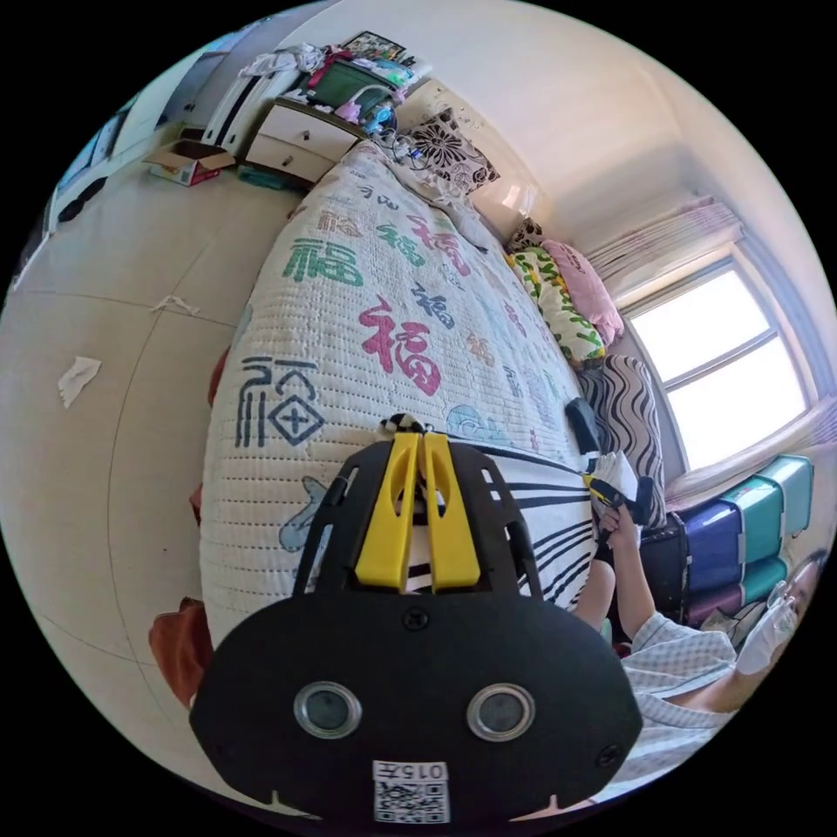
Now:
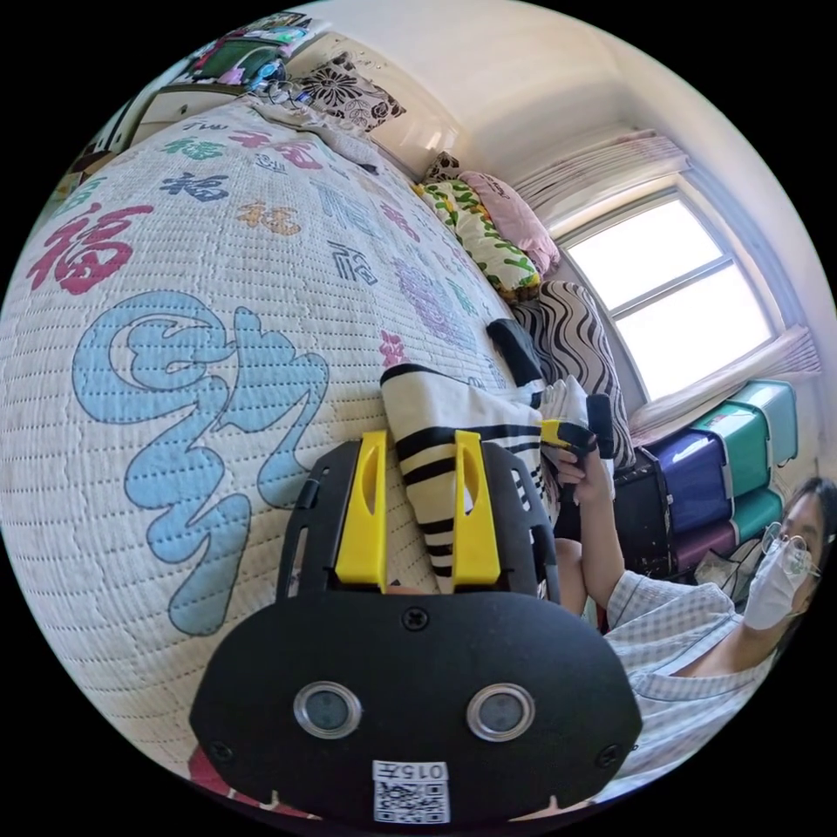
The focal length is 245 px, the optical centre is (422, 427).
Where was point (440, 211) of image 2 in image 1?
[527, 283]
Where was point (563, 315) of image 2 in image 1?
[621, 388]
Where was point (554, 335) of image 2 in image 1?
[612, 406]
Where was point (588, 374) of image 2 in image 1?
[635, 444]
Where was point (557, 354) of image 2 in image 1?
[612, 423]
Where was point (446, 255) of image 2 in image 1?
[539, 341]
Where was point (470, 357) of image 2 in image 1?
[555, 436]
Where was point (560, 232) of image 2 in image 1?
[626, 302]
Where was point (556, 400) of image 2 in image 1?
[607, 467]
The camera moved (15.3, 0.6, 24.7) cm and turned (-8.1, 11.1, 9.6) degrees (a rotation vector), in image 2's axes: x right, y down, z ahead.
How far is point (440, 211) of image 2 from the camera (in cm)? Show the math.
Same point in image 1: (527, 283)
Lens distortion: too large to triangulate
Depth: about 108.8 cm
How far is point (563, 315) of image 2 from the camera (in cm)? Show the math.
Same point in image 1: (621, 388)
Lens distortion: too large to triangulate
Depth: about 115.6 cm
